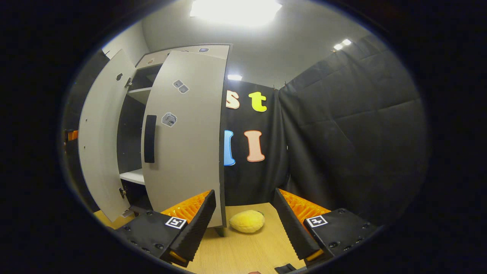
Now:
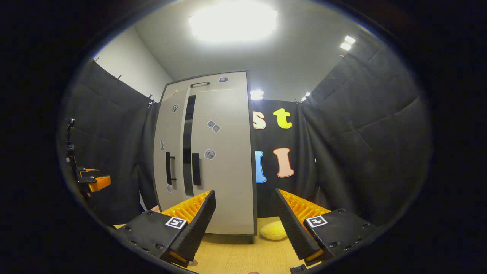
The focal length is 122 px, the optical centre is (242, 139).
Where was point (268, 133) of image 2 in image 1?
[240, 114]
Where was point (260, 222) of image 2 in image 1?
[229, 210]
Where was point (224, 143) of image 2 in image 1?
[190, 112]
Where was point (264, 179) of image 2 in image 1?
[232, 162]
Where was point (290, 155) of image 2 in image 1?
[261, 139]
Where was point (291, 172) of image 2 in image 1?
[262, 157]
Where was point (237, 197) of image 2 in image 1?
[202, 179]
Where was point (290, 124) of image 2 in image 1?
[264, 107]
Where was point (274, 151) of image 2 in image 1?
[245, 133]
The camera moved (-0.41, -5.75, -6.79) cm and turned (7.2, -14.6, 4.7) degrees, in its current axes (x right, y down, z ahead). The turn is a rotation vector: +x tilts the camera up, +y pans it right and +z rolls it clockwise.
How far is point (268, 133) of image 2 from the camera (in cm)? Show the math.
Match in image 1: (240, 114)
Lens distortion: small
With the camera's turn undone = (240, 114) rotated by (-7.2, 14.6, -4.7) degrees = (270, 128)
Shift in y = 128 − 133 = -5 px, too small to triangulate
Depth by eye ≈ 109.4 cm
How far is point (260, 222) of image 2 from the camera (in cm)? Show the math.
Match in image 1: (229, 210)
Lens distortion: too large to triangulate
Depth by eye ≈ 79.6 cm
